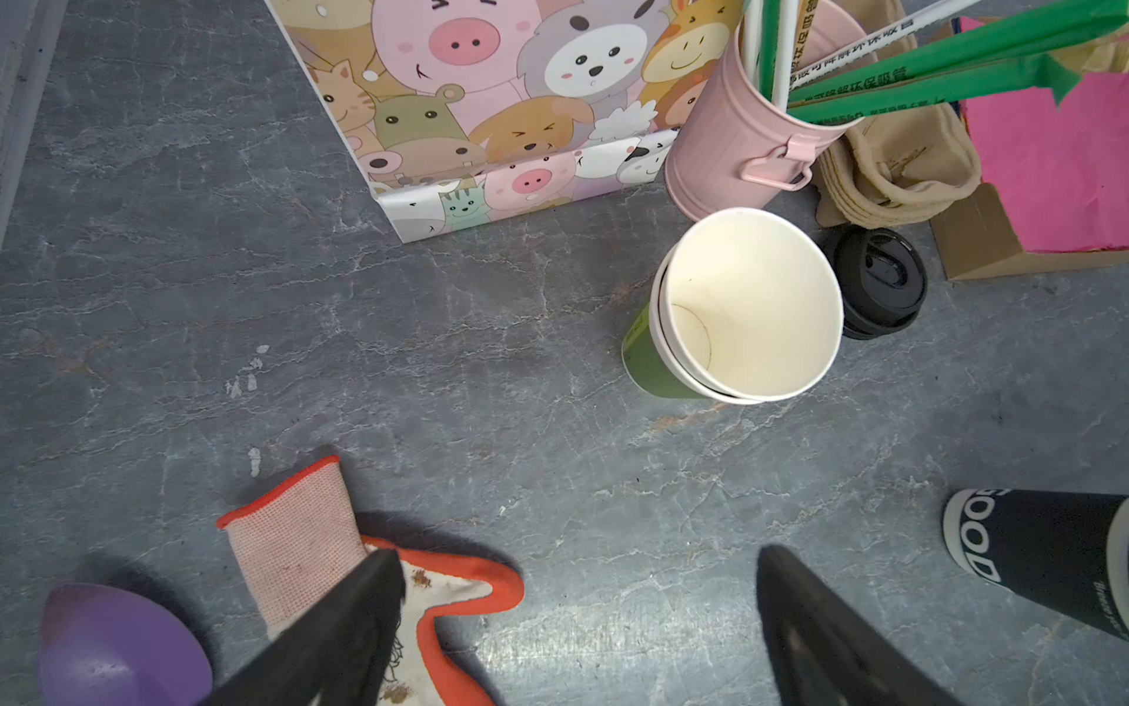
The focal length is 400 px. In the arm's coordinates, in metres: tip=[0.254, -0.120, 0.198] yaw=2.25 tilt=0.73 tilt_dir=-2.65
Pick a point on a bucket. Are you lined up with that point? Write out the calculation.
Bucket: at (742, 150)
Spot straight below the gripper: (523, 496)
Offset right in the image: about 0.130 m
Offset up in the image: about 0.205 m
Image right, in the arm's axes = (cos(yaw), sin(yaw)) = (cos(2.25), sin(2.25)) = (-0.628, 0.778)
Image up, in the arm's axes = (-sin(yaw), cos(yaw)) = (-0.778, -0.628)
Move = offset right * image right + offset up * image up = 0.130 * (-0.628, 0.778) + 0.205 * (-0.778, -0.628) = (-0.241, -0.028) m
New position = tip + move = (0.254, -0.120) + (-0.241, -0.028) = (0.013, -0.148) m
Length of the move = sqrt((-0.241)^2 + (-0.028)^2) = 0.243 m
Lined up (within 0.02 m)? 0.243 >= 0.02, so no
